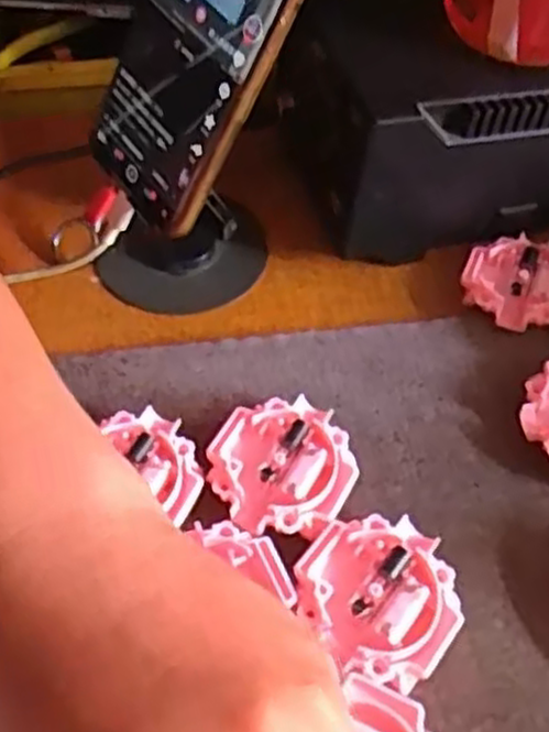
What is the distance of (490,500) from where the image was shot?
0.327 metres

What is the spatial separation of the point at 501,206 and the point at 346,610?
0.667 ft

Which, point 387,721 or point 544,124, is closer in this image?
point 387,721

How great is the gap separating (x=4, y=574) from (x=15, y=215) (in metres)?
0.241

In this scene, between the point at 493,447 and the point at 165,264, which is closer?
the point at 493,447

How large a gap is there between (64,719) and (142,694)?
17 millimetres

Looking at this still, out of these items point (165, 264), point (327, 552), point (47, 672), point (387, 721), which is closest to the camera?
point (47, 672)

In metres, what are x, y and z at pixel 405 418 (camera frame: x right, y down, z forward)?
(0.053, 0.020, 0.346)

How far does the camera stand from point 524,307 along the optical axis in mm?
367

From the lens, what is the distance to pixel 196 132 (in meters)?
0.311

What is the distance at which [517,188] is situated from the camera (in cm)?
38.3

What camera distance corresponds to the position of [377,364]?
0.361 m

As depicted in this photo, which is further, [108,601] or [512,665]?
[512,665]

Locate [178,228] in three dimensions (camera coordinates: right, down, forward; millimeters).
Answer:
(-38, -55, 326)

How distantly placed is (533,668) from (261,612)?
0.132 m

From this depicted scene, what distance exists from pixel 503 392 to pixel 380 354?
5.2cm

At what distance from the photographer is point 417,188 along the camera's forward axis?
0.364 metres

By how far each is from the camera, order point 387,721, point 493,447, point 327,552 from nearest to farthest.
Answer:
1. point 387,721
2. point 327,552
3. point 493,447

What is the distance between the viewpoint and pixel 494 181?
37.4 cm

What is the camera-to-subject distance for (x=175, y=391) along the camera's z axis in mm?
349

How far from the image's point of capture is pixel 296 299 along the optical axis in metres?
0.389

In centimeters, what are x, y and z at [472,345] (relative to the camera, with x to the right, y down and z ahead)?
(8.6, -1.0, 36.8)

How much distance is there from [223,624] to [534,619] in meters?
0.149
